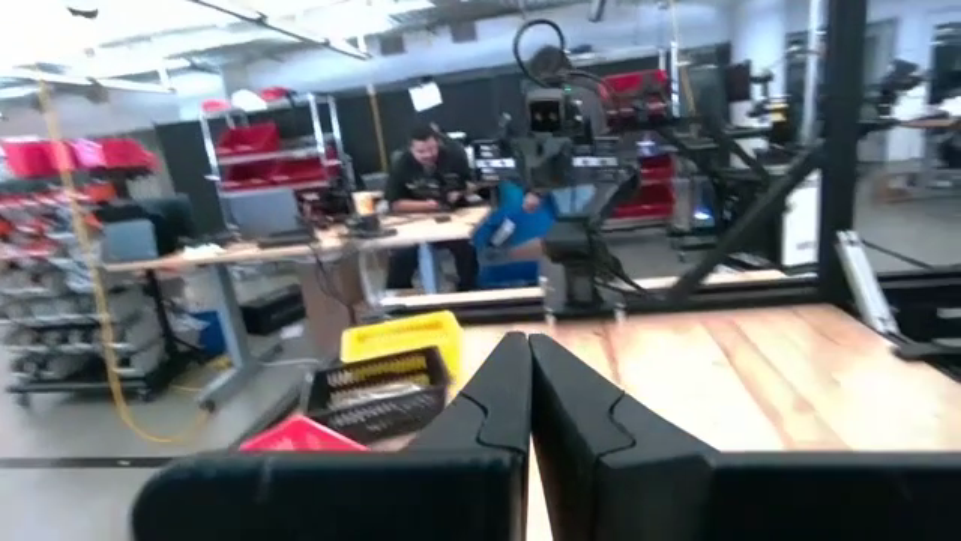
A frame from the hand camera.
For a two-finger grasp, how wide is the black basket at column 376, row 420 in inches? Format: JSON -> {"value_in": 5.8}
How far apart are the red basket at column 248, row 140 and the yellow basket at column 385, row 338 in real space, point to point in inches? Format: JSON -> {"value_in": 177.2}
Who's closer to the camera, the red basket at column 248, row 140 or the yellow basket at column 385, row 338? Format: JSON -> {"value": "yellow basket"}
